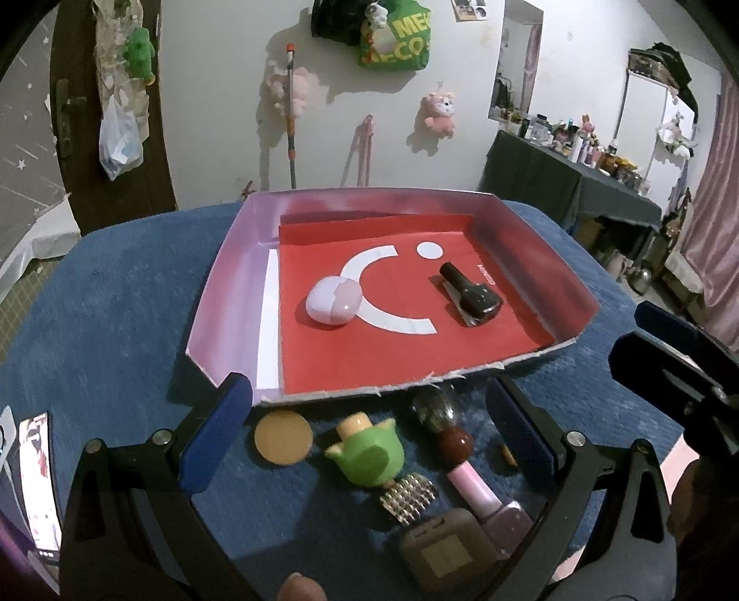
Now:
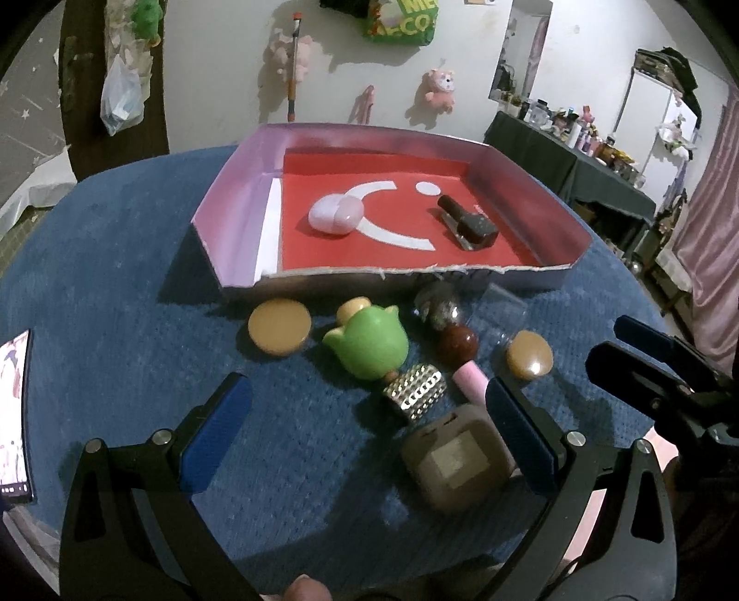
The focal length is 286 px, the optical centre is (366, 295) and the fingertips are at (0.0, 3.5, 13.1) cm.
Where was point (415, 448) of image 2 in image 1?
[408, 546]
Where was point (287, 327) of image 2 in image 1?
[291, 442]
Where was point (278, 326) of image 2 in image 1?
[283, 441]
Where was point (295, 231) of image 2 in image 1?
[294, 321]
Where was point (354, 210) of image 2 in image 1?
[352, 297]
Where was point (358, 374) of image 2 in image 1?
[358, 483]
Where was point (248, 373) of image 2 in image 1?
[258, 477]
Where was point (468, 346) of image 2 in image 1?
[462, 448]
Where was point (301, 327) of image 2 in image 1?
[304, 441]
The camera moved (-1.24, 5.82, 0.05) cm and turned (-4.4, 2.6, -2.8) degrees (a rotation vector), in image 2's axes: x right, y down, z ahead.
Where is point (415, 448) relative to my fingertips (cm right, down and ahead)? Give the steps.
In image 1: (408, 546)
Lens distortion: too large to triangulate
Depth ≈ 12.4 cm
Right of the camera ≈ 2.4 cm
Down from the camera ≈ 7.5 cm
From the fingertips = (right, down, depth) - fingertips = (2.4, 7.5, 12.4) - (0.0, 3.5, 13.1) = (2.4, 4.0, -0.7) cm
Between the fingers? no
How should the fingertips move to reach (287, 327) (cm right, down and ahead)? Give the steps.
In image 1: (291, 442)
Lens distortion: too large to triangulate
Depth ≈ 16.2 cm
Right of the camera ≈ -4.7 cm
Down from the camera ≈ 1.8 cm
From the fingertips = (right, down, depth) - fingertips = (-4.7, 1.8, 16.2) - (0.0, 3.5, 13.1) = (-4.7, -1.7, 3.1) cm
Between the fingers? no
